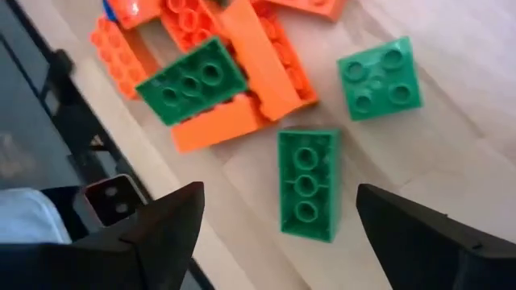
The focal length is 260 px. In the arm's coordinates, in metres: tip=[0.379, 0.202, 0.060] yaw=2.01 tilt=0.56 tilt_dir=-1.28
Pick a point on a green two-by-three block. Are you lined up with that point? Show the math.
Green two-by-three block: pixel (307, 184)
Going straight down, the gripper lands at: (316, 162)
Gap right in the picture ~ -0.005 m
Gap up in the picture ~ -0.016 m
Picture right, in the arm's axes = (cos(yaw), sin(yaw)) = (cos(2.01), sin(2.01)) = (-0.425, 0.905)
Picture up, in the arm's axes = (-sin(yaw), cos(yaw)) = (-0.905, -0.425)
Move = gap right * picture right + gap up * picture up = -0.005 * (-0.425, 0.905) + (-0.016) * (-0.905, -0.425) = (0.017, 0.002) m
New position = tip + move = (0.379, 0.202) + (0.017, 0.002) = (0.396, 0.204) m
Distance to move = sqrt(0.017**2 + 0.002**2) = 0.017 m
Lined up (within 0.02 m)? 0.017 < 0.02, so yes
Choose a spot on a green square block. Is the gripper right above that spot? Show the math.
Green square block: pixel (379, 78)
Going straight down, the gripper lands at: (316, 162)
Gap right in the picture ~ 0.025 m
Gap up in the picture ~ 0.044 m
Picture right, in the arm's axes = (cos(yaw), sin(yaw)) = (cos(2.01), sin(2.01)) = (-0.425, 0.905)
Picture up, in the arm's axes = (-sin(yaw), cos(yaw)) = (-0.905, -0.425)
Move = gap right * picture right + gap up * picture up = 0.025 * (-0.425, 0.905) + 0.044 * (-0.905, -0.425) = (-0.050, 0.004) m
New position = tip + move = (0.379, 0.202) + (-0.050, 0.004) = (0.329, 0.206) m
Distance to move = sqrt((-0.050)**2 + 0.004**2) = 0.050 m
Lined up (within 0.02 m)? 0.050 >= 0.02, so no
